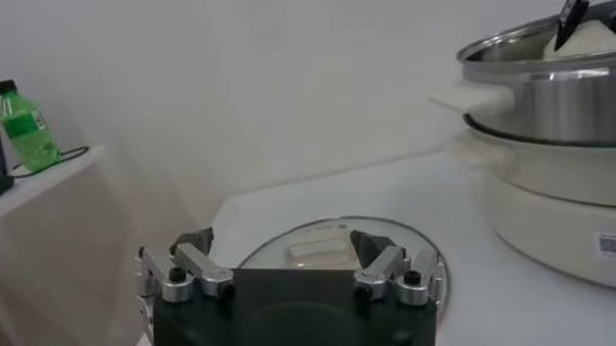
### depth check: the green bottle vs the cover, which is farther
Answer in a sentence.
Between the cover and the green bottle, the one that lies farther from the camera is the green bottle.

### So how long's the green bottle? Answer in a sentence.
The longest side of the green bottle is approximately 0.167 m.

